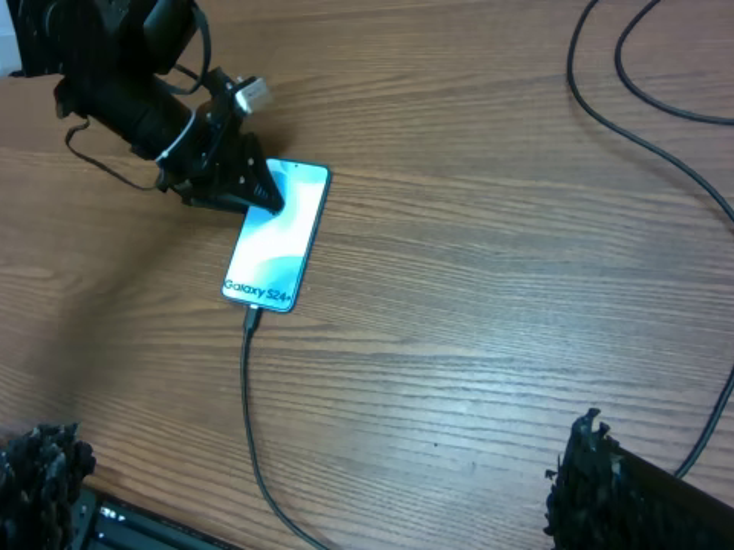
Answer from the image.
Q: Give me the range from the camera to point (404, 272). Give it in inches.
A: Around 18.2 inches
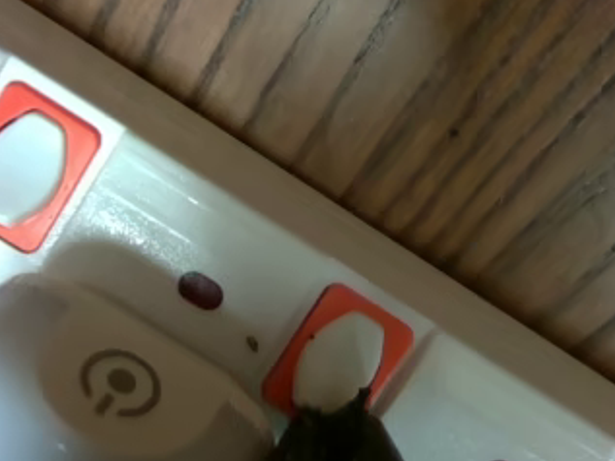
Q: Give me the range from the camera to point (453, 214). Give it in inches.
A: Around 4.2 inches
